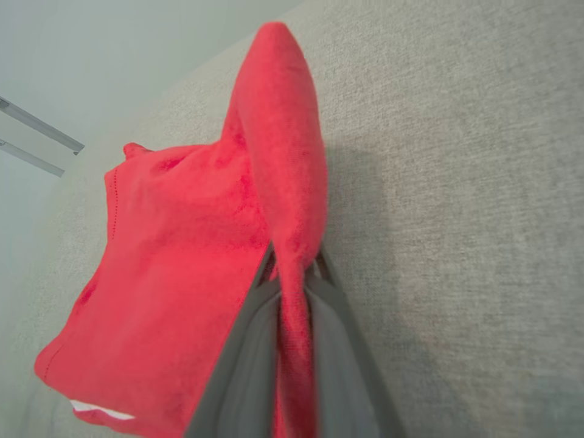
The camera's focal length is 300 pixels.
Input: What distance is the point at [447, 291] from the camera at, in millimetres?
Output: 111 mm.
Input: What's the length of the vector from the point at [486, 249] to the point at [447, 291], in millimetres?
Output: 20 mm.
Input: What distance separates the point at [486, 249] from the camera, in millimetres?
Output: 109 mm.
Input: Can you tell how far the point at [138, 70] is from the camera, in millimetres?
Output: 760 mm.
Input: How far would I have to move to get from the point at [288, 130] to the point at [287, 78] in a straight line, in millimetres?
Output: 18 mm.
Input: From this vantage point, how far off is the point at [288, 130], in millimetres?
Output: 91 mm.
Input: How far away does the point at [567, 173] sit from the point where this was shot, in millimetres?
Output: 104 mm.
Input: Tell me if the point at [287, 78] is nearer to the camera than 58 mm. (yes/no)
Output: No.
